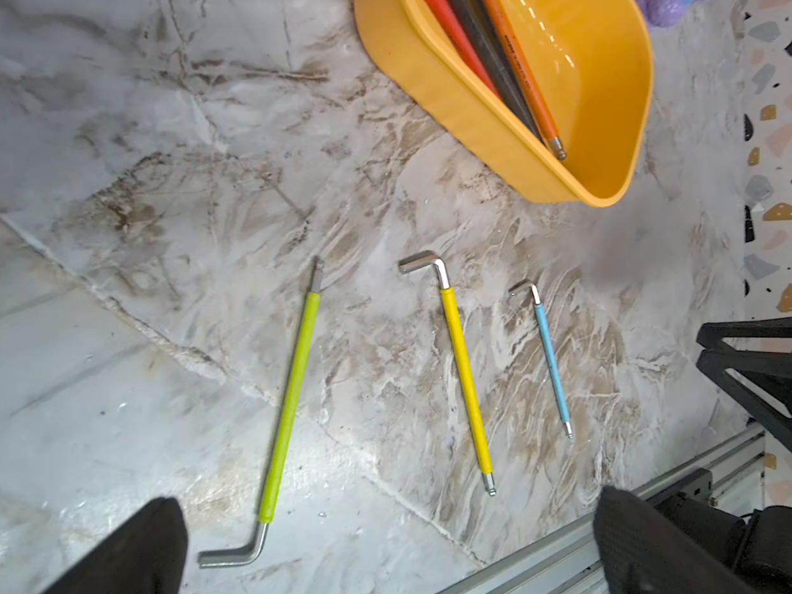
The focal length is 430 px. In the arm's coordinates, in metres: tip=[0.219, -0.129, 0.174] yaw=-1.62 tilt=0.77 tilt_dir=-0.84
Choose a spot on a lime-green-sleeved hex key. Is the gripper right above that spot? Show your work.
Lime-green-sleeved hex key: at (216, 558)
Going straight down, the gripper lands at: (216, 386)
Offset right in the picture: about 0.002 m
Offset up in the picture: about -0.085 m
Picture right, in the arm's axes = (cos(yaw), sin(yaw)) = (cos(-1.62), sin(-1.62)) = (-0.049, -0.999)
Picture up, in the arm's axes = (-sin(yaw), cos(yaw)) = (0.999, -0.049)
Move = offset right * picture right + offset up * picture up = 0.002 * (-0.049, -0.999) + (-0.085) * (0.999, -0.049) = (-0.085, 0.002) m
Target = tip + move = (0.219, -0.129) + (-0.085, 0.002) = (0.134, -0.127) m
Length of the move = sqrt((-0.085)^2 + 0.002^2) = 0.085 m
Lined up (within 0.02 m)? 0.085 >= 0.02, so no
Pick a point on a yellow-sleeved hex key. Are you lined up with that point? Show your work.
Yellow-sleeved hex key: at (426, 260)
Going straight down, the gripper lands at: (216, 386)
Offset right in the picture: about 0.136 m
Offset up in the picture: about 0.067 m
Picture right, in the arm's axes = (cos(yaw), sin(yaw)) = (cos(-1.62), sin(-1.62)) = (-0.049, -0.999)
Picture up, in the arm's axes = (-sin(yaw), cos(yaw)) = (0.999, -0.049)
Move = offset right * picture right + offset up * picture up = 0.136 * (-0.049, -0.999) + 0.067 * (0.999, -0.049) = (0.060, -0.139) m
Target = tip + move = (0.219, -0.129) + (0.060, -0.139) = (0.279, -0.268) m
Length of the move = sqrt(0.060^2 + (-0.139)^2) = 0.151 m
Lined up (within 0.02 m)? 0.151 >= 0.02, so no
